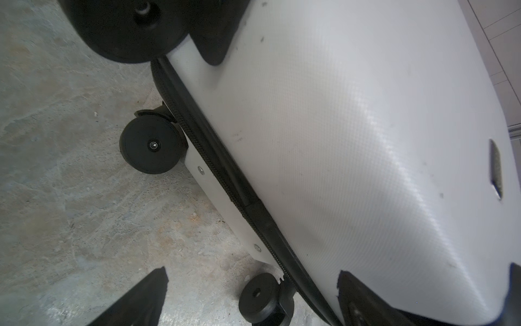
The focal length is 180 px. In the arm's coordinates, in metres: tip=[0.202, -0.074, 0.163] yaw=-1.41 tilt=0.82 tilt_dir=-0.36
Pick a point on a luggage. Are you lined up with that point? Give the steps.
Luggage: pixel (338, 141)
Where the gripper would land if lowered straight down: (190, 241)
Gap right in the image ≈ 0.014 m
Gap up in the image ≈ 0.056 m
Image right, in the arm's axes = (cos(yaw), sin(yaw)) = (cos(-1.41), sin(-1.41)) = (0.160, -0.987)
Image up, in the arm's axes = (-sin(yaw), cos(yaw)) = (0.987, 0.160)
Move = gap right × image right + gap up × image up = 0.014 × (0.160, -0.987) + 0.056 × (0.987, 0.160) = (0.058, -0.005) m
Target = tip + move = (0.202, -0.074) + (0.058, -0.005) = (0.260, -0.079) m
Distance to move = √(0.058² + (-0.005)²) = 0.058 m
Lined up (within 0.02 m)? 0.058 ≥ 0.02, so no
